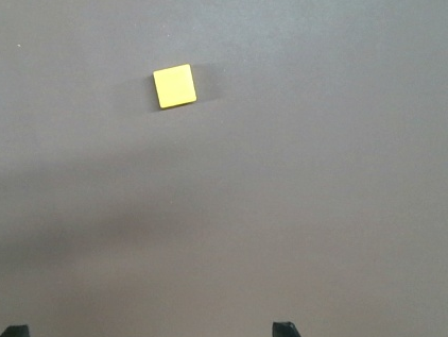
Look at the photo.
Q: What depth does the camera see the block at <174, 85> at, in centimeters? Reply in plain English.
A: Along the camera's viewing axis, the block at <174, 85> is 56.9 cm out.
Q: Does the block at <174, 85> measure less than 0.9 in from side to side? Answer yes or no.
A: no
